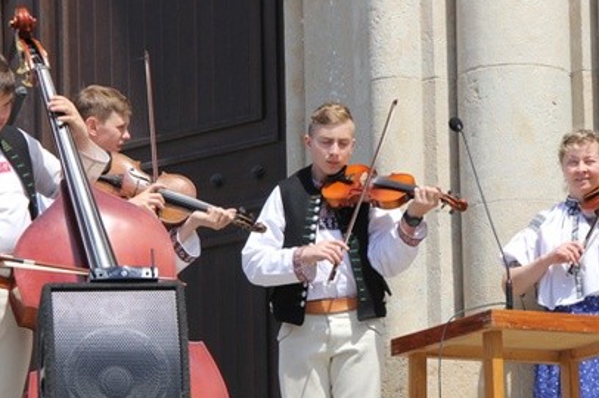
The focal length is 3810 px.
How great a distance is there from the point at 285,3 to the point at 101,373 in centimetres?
415

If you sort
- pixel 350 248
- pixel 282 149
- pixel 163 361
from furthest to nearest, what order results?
1. pixel 282 149
2. pixel 350 248
3. pixel 163 361

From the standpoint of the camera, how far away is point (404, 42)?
12787 mm

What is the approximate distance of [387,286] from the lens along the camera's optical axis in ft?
38.8

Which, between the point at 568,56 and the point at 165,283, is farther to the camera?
the point at 568,56

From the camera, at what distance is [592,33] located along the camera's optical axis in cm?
1264

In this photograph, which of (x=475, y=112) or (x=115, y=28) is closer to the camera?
(x=475, y=112)

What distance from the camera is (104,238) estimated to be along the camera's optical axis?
34.4 ft

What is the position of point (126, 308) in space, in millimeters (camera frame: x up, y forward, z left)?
(-282, 9773, 444)

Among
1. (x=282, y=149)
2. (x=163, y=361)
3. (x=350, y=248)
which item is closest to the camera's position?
(x=163, y=361)

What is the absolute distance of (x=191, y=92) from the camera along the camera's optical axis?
14438 mm

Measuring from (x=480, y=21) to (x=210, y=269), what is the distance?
1.95 metres

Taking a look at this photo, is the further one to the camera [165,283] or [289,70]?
[289,70]

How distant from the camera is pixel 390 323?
12.5 m

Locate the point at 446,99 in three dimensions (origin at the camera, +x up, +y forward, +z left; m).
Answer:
(0.33, 12.74, -0.49)

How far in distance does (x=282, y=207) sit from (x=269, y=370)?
1.87m

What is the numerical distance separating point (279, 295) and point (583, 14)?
1666 mm

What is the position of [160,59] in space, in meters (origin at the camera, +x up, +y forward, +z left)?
(0.53, 14.59, 0.53)

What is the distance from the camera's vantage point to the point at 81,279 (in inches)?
412

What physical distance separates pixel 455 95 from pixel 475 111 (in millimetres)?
226

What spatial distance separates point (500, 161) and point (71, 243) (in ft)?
7.52

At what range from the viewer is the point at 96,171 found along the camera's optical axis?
39.3 ft

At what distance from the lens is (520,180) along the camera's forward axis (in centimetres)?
1235
